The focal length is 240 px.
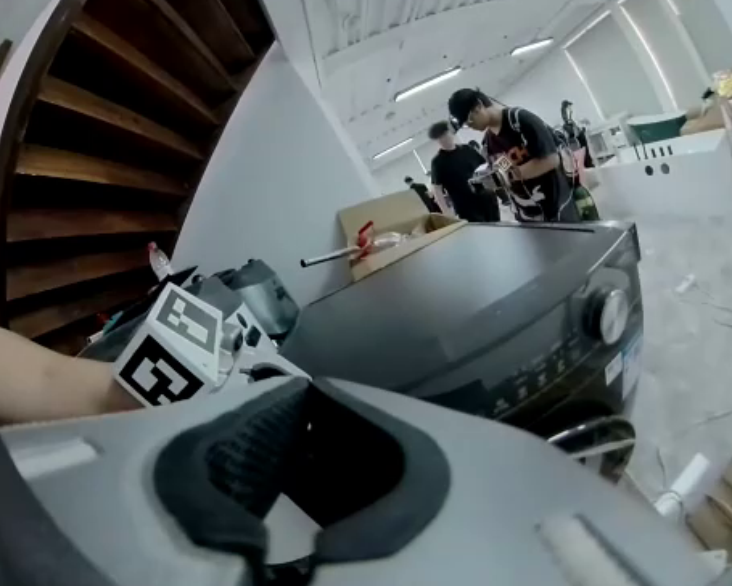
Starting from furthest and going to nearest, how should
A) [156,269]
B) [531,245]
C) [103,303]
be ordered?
1. [103,303]
2. [156,269]
3. [531,245]

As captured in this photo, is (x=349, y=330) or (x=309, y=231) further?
(x=309, y=231)

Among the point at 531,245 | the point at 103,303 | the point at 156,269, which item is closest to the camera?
the point at 531,245

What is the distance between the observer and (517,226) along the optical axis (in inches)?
20.68

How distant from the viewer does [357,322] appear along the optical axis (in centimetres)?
47.7

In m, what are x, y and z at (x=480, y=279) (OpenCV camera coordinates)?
(0.186, -0.019, 0.394)

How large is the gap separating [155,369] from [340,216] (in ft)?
5.17

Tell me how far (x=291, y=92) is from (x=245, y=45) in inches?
18.30

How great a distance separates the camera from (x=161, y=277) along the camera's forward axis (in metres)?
0.65

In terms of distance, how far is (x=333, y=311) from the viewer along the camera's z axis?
0.61m

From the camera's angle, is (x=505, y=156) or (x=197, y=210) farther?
(x=197, y=210)

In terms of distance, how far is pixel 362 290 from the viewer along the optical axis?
2.209 ft

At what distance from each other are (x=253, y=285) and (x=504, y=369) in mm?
1165

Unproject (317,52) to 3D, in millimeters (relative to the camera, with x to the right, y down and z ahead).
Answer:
(-276, -1899, 1352)

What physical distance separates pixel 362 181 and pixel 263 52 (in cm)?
123.5

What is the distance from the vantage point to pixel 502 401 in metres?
0.27

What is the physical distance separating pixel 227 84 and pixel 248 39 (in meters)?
0.43

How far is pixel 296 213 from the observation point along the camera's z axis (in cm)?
158.4

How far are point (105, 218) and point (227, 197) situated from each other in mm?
836

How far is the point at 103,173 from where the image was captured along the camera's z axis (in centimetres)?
62.9

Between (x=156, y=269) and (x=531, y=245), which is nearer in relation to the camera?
(x=531, y=245)

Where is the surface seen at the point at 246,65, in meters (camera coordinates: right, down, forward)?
(-0.759, -1.608, 1.119)

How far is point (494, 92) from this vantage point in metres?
4.55
